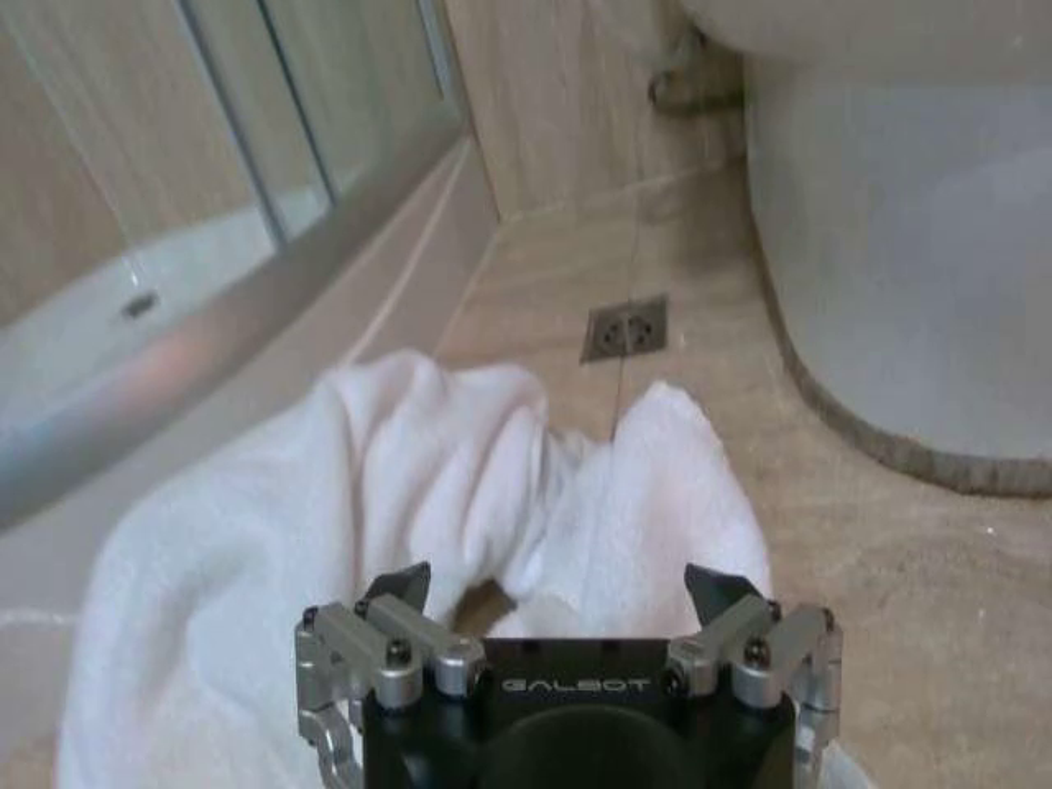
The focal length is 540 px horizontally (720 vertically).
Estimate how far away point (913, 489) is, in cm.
39.4
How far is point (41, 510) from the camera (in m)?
0.469
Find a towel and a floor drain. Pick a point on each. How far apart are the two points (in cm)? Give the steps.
Towel: pixel (395, 508), depth: about 38.9 cm
Floor drain: pixel (625, 329), depth: about 65.6 cm
Offset in the image plane: about 25.0 cm
Depth offset = 65.6 - 38.9 = 26.7 cm
Total distance = sqrt(offset in the image plane^2 + depth offset^2) = sqrt(25.0^2 + 26.7^2) = 36.6 cm
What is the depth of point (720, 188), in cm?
82.5
